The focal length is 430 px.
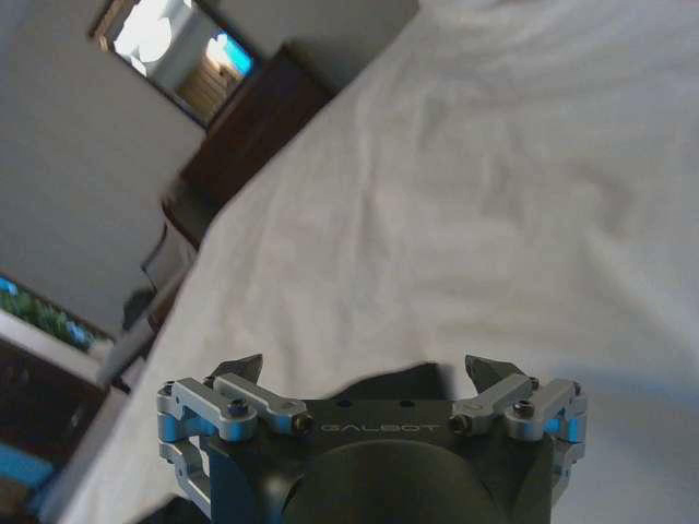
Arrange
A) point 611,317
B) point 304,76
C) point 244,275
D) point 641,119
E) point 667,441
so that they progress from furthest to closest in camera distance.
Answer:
point 304,76, point 244,275, point 641,119, point 611,317, point 667,441

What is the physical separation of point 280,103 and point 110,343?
10.185ft

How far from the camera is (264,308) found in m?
0.594

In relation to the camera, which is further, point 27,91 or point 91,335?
point 91,335

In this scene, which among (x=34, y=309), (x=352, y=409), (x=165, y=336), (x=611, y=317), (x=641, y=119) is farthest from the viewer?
(x=34, y=309)

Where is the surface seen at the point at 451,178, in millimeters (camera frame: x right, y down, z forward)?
(106, -86, 421)

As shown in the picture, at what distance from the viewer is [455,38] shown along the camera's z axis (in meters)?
0.757

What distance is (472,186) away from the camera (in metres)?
0.386

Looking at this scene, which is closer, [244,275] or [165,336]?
[244,275]

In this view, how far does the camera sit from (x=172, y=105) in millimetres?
3114

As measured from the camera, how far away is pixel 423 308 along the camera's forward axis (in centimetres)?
34.6

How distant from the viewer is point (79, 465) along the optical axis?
3.633m

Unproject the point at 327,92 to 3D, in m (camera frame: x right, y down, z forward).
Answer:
(-0.110, -1.096, 2.692)

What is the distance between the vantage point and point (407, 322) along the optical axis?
352 millimetres

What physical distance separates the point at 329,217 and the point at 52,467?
4.663 meters

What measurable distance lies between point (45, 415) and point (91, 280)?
145.7 cm

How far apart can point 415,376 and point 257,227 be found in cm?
71.4

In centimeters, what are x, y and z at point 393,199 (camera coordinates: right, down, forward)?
(5.7, -7.6, 49.3)

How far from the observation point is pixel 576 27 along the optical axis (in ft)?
1.455

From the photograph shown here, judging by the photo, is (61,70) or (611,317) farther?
(61,70)

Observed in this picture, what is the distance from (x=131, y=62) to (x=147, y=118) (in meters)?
0.385

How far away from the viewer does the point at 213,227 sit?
1.555m

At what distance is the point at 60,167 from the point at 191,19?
5.153 feet
